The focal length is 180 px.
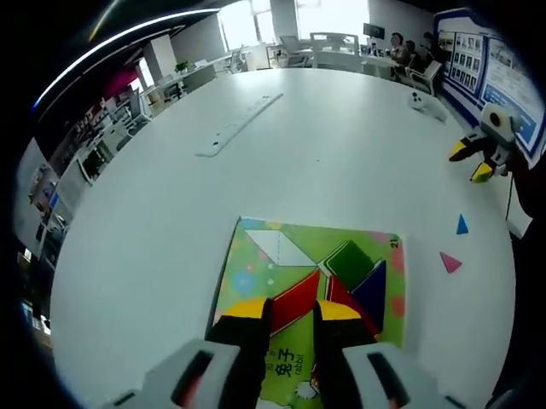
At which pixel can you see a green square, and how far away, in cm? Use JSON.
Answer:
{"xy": [349, 260], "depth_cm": 14.1}

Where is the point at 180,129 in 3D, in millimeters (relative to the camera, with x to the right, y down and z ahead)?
(-292, -248, 384)

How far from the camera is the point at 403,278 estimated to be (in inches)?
4.91

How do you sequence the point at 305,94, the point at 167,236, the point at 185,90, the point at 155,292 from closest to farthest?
1. the point at 155,292
2. the point at 167,236
3. the point at 305,94
4. the point at 185,90

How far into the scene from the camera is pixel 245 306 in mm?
96

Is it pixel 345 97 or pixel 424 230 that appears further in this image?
pixel 345 97

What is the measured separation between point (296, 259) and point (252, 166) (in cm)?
16.2

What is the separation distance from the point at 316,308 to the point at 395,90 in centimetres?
73.0

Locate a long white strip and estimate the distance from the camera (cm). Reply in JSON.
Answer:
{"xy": [242, 124], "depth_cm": 33.0}

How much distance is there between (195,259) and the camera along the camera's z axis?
0.18m

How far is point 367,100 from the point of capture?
1.212ft

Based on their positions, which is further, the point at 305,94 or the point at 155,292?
the point at 305,94

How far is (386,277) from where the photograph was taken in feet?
0.42

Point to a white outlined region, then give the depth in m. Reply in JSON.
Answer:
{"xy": [281, 248], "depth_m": 0.154}

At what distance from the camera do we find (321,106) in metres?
0.35

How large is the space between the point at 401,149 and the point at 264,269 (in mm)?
290

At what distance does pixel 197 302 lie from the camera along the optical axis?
155 millimetres

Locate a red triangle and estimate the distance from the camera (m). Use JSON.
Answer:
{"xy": [345, 297], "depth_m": 0.120}

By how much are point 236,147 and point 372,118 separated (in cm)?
28.7

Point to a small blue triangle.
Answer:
(461, 224)

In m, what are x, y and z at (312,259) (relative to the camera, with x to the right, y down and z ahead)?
(0.021, 0.033, 0.146)

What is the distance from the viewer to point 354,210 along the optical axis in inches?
7.68

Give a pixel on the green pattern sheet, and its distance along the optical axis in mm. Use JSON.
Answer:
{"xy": [256, 263], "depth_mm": 149}
